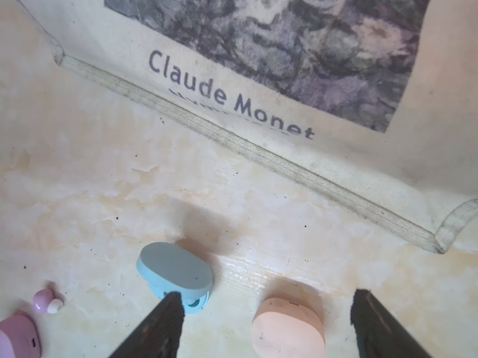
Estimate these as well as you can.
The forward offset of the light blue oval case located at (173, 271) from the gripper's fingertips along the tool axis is 0.070 m.
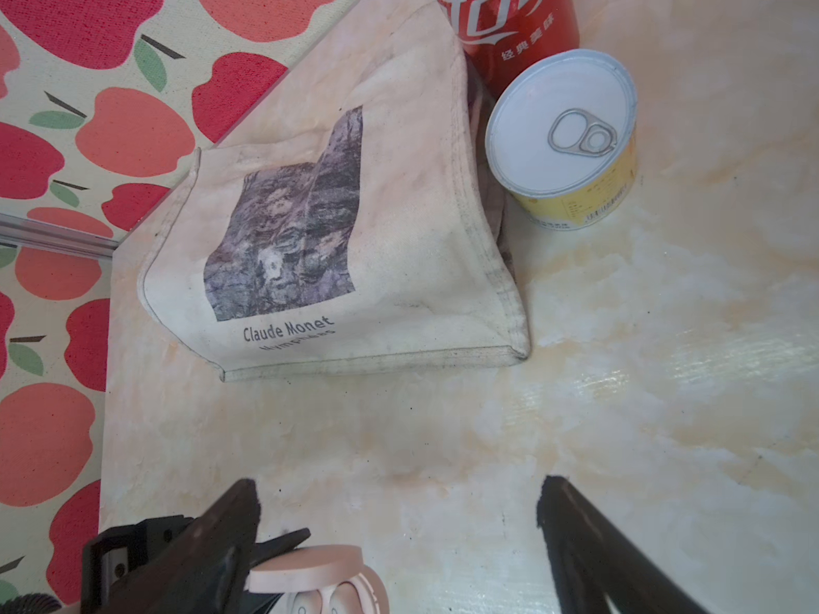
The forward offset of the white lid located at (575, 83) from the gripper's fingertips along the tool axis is 0.151 m.
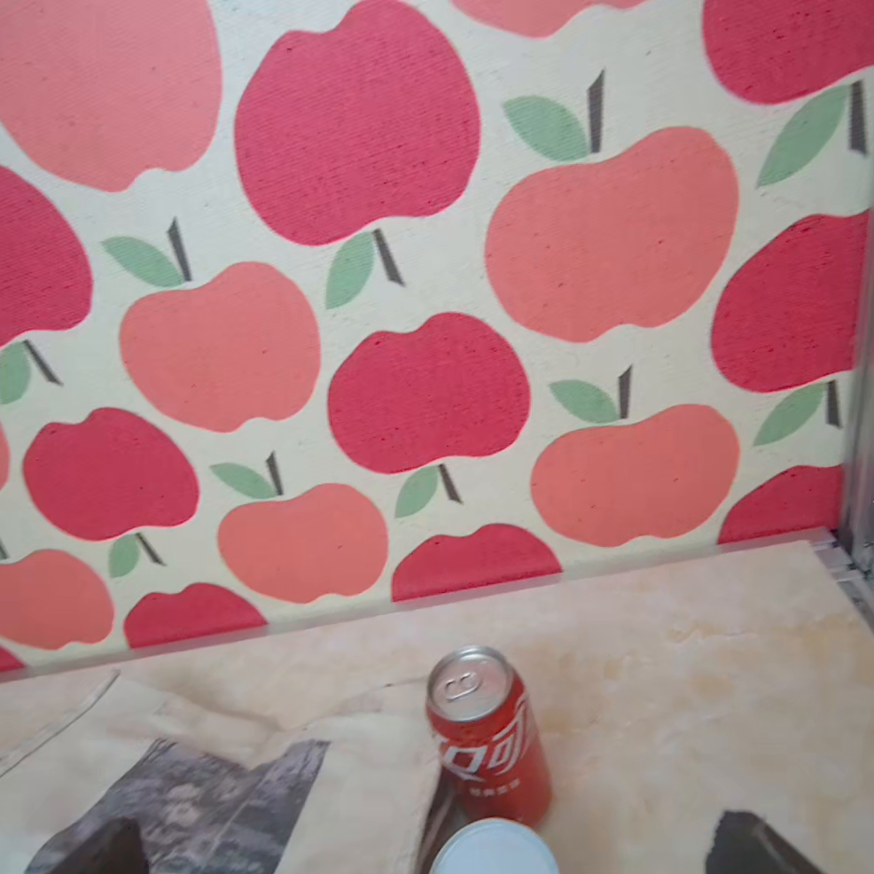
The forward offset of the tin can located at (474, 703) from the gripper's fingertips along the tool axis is 0.204 m.
